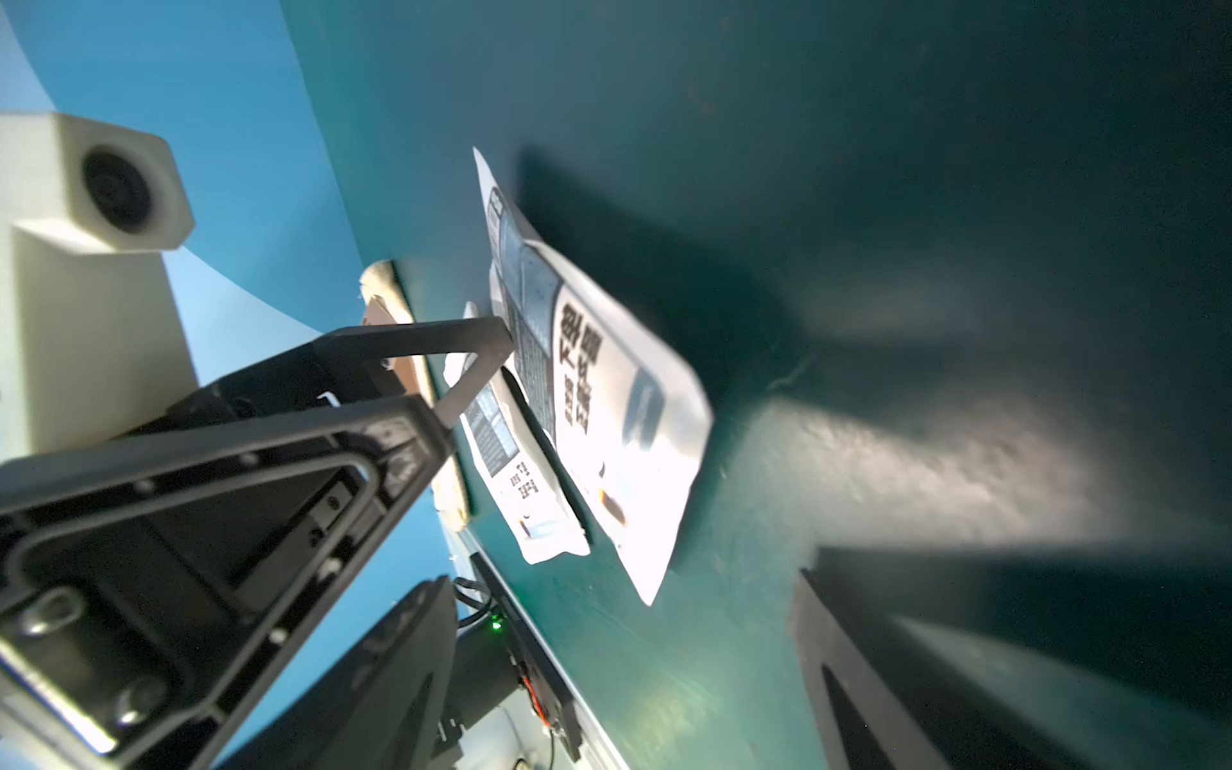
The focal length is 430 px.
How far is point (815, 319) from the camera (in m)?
0.077
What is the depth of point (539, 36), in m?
0.114
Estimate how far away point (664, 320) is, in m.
0.107
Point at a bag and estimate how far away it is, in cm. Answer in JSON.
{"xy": [601, 399], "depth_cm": 11.4}
